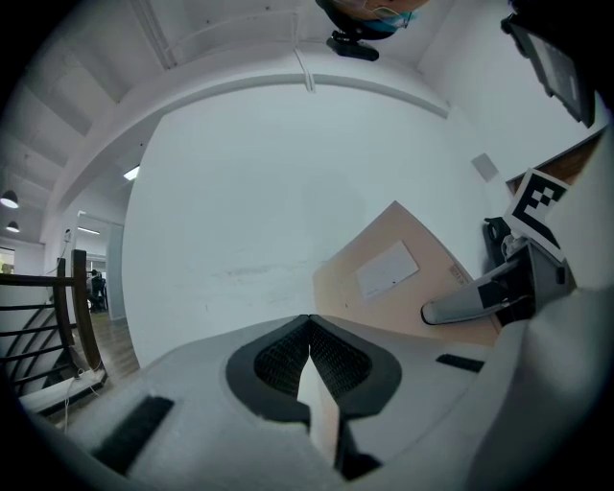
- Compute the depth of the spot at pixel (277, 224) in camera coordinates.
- 48.2 centimeters.
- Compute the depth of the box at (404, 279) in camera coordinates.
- 15.3 centimeters.
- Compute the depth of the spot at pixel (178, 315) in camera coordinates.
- 40.5 centimeters.
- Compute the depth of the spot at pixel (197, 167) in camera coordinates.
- 49.7 centimeters.
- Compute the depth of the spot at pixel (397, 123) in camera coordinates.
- 62.9 centimeters.
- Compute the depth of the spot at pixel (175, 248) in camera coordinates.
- 44.1 centimeters.
